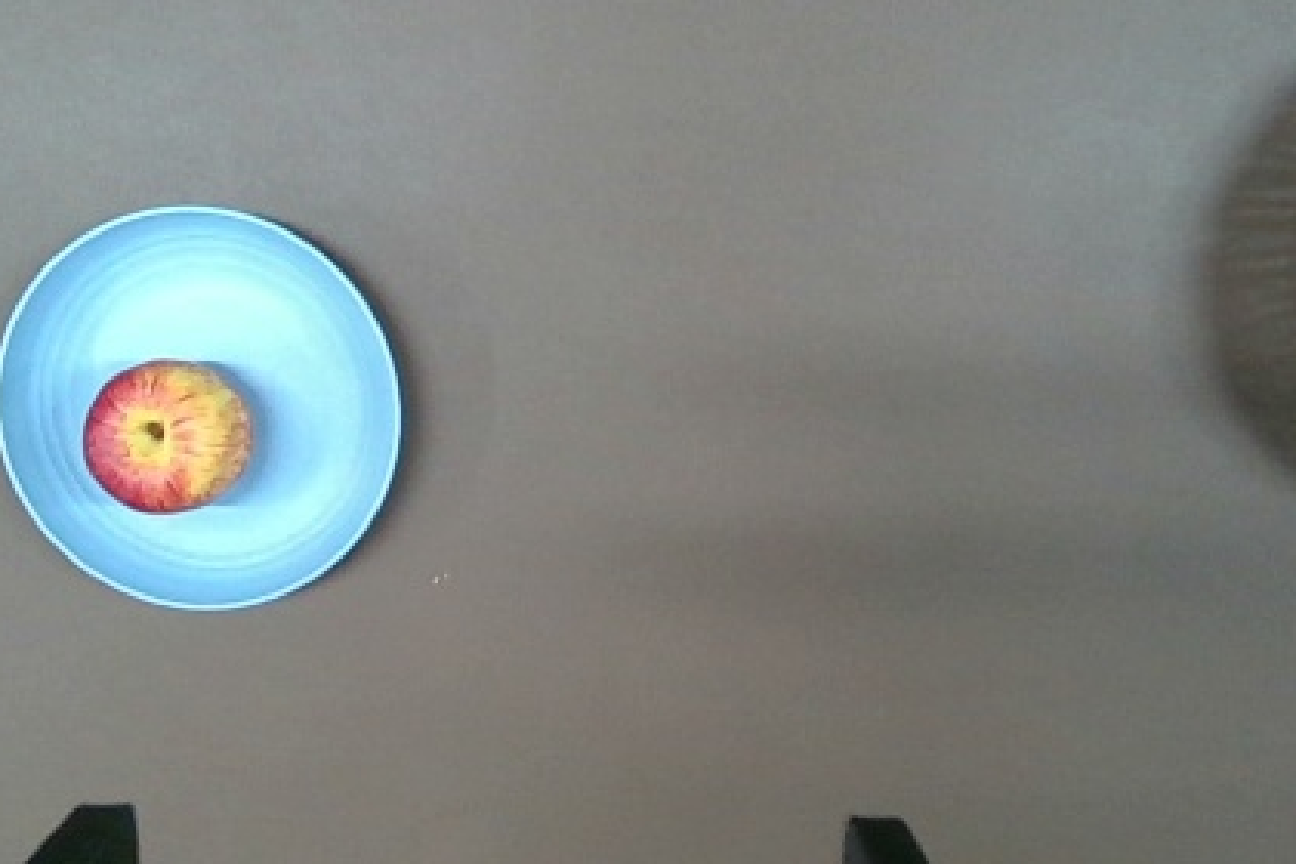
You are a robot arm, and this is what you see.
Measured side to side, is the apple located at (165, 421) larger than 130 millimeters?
no
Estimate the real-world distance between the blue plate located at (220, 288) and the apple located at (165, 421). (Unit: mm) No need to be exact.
They're about 82 millimeters apart.
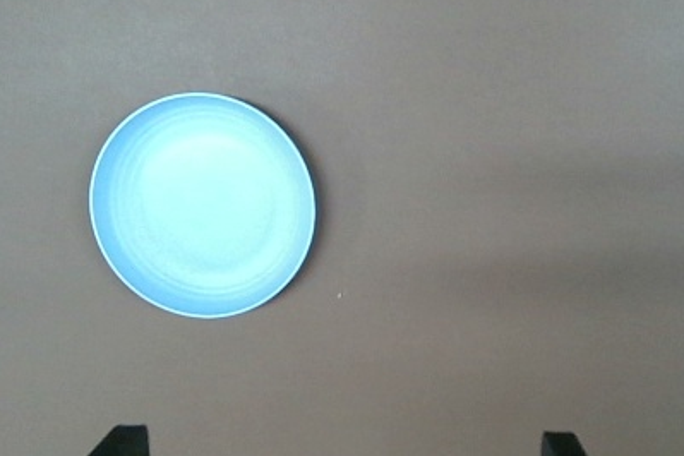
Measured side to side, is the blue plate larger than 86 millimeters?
yes
